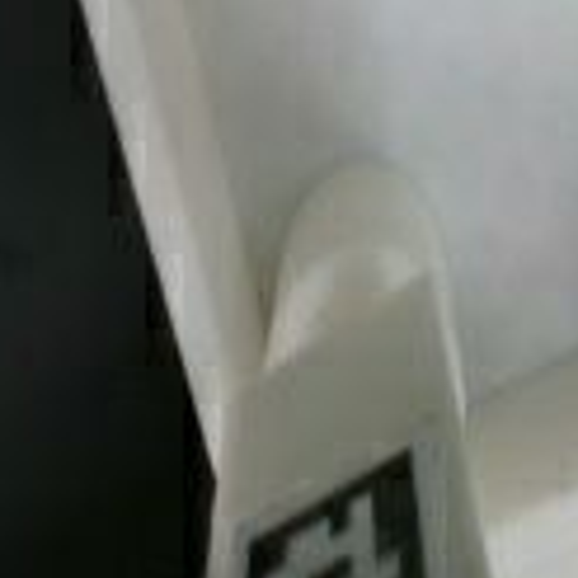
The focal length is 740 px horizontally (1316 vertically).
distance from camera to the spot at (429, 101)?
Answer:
Roughly 13.6 cm.
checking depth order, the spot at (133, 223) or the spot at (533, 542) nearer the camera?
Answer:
The spot at (533, 542).
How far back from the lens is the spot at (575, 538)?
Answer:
Roughly 12.3 cm.
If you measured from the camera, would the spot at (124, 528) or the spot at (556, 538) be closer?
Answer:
The spot at (556, 538).
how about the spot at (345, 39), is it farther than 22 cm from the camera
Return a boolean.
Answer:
False
